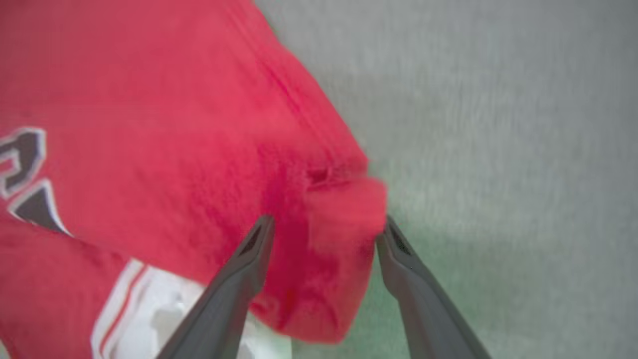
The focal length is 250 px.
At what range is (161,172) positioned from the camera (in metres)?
0.127

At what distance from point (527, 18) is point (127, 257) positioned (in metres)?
0.257

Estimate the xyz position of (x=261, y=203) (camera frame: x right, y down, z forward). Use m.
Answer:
(-0.027, 0.013, 0.120)

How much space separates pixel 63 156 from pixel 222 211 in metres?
0.105

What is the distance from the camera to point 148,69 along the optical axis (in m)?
0.137

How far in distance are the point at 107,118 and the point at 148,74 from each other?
1.35 inches

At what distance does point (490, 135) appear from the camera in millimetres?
122

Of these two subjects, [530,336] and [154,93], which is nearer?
[530,336]

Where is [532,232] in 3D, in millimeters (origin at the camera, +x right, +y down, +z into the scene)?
(102, 26, 114)

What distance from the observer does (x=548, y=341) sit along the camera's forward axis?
0.107m

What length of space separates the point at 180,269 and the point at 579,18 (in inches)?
10.35

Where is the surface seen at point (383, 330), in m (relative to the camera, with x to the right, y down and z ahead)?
(0.031, 0.072, 0.115)

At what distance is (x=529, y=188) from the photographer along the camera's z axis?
0.383ft

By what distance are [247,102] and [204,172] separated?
42 millimetres

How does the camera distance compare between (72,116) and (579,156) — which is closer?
(579,156)

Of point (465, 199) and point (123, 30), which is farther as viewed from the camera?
point (123, 30)

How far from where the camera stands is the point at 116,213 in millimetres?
127

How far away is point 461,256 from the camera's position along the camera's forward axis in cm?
11.5

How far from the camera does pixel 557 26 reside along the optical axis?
0.133 metres

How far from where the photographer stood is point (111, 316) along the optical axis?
12.4 centimetres

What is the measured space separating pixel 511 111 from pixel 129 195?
0.202 metres
